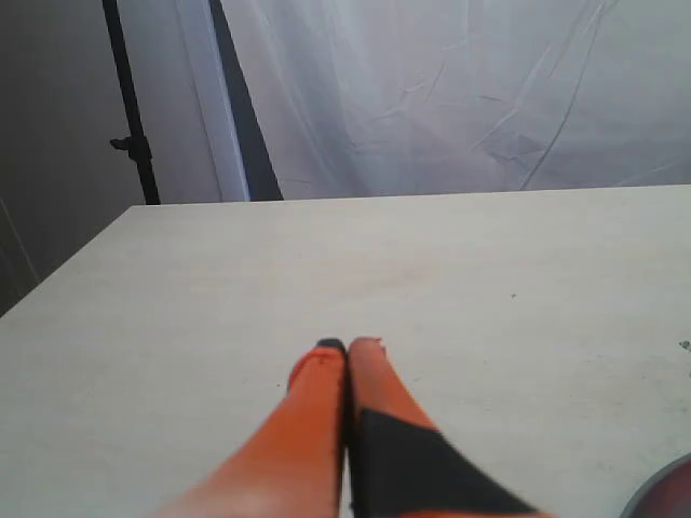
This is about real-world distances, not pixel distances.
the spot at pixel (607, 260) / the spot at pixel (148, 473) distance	43 cm
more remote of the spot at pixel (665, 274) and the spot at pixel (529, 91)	The spot at pixel (529, 91)
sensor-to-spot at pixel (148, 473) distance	34 cm
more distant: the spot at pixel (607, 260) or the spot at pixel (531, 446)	The spot at pixel (607, 260)
